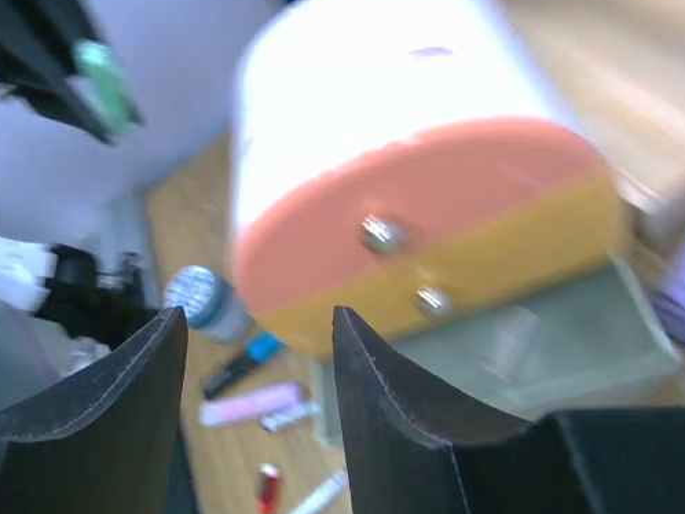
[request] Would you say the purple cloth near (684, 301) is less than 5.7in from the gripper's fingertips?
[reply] no
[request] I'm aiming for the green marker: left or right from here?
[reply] left
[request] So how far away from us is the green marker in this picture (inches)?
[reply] 11
